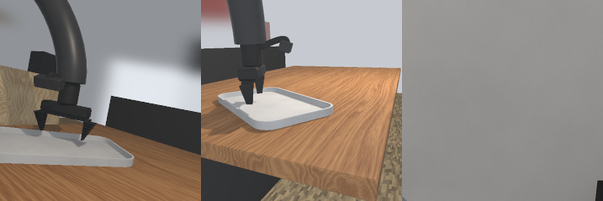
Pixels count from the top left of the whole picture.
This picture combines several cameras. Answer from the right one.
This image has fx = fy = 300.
<question>Does the gap between the lens and the tray located at 501,99 exceed 6 centimetres?</question>
<answer>yep</answer>
<question>Does the gap between the lens and the spot at pixel 557,145 exceed 8.6 centimetres?</question>
<answer>yep</answer>
<question>Does the gap between the lens and the spot at pixel 529,88 exceed 6 centimetres?</question>
<answer>yep</answer>
<question>Does the gap between the lens and the spot at pixel 522,9 exceed 7 centimetres?</question>
<answer>yep</answer>
